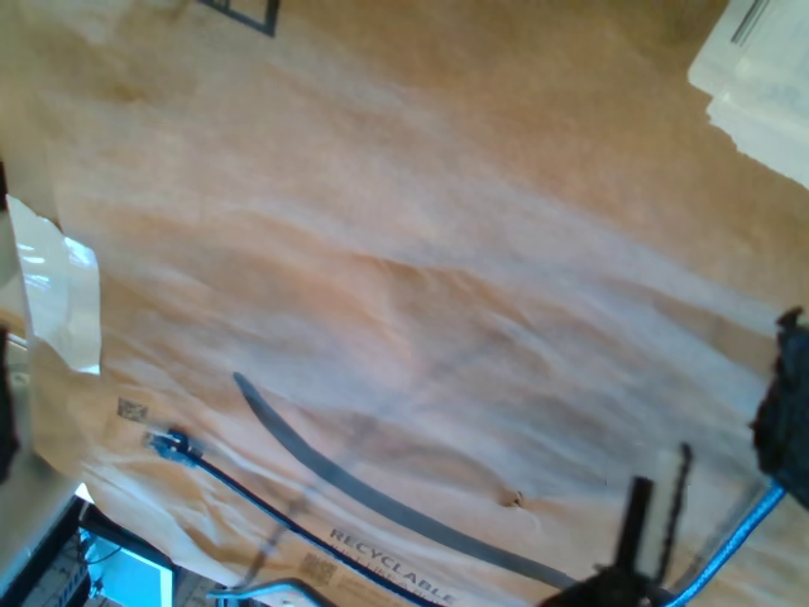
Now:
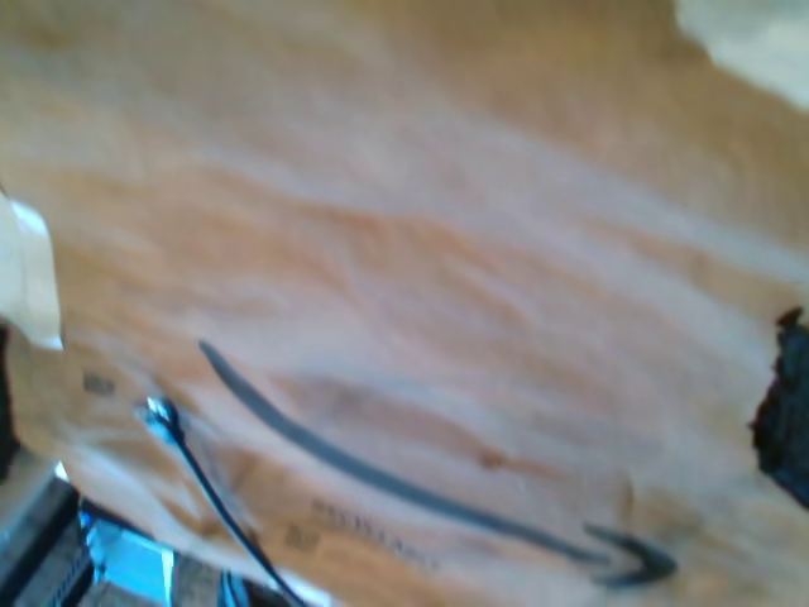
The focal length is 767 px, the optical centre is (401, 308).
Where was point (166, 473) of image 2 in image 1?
[189, 498]
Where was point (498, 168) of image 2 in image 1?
[536, 233]
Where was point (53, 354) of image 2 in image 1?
[90, 380]
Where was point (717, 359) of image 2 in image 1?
[731, 413]
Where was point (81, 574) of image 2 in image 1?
[77, 590]
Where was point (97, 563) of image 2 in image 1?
[95, 579]
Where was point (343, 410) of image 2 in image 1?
[368, 444]
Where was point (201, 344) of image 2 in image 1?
[236, 376]
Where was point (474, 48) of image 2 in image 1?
[522, 131]
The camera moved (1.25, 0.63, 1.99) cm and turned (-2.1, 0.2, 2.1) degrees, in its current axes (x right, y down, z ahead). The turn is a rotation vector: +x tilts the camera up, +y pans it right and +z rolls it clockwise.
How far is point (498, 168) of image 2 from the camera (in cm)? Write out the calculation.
Same point in image 1: (536, 233)
Lens distortion: small
With the camera's turn undone = (536, 233) rotated by (2.1, -0.2, -2.1) degrees = (530, 200)
Disparity in x = 530 - 498 = 32 px
Pixels from centre = 530 - 401 = 129 px
Depth = (focal length × move right - pixels from centre × move ahead) / disparity = (767 × 1.25 - 129 × 1.99) / 32 = (958.75 - 256.71) / 32 = 702.04 / 32 = 21.9 cm
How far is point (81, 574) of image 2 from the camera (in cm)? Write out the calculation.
Same point in image 1: (77, 590)
Lens distortion: small
With the camera's turn undone = (77, 590) rotated by (2.1, -0.2, -2.1) degrees = (88, 570)
Disparity in x = 88 - 81 = 7 px, too small to triangulate
Depth by eye ≈ 217.7 cm
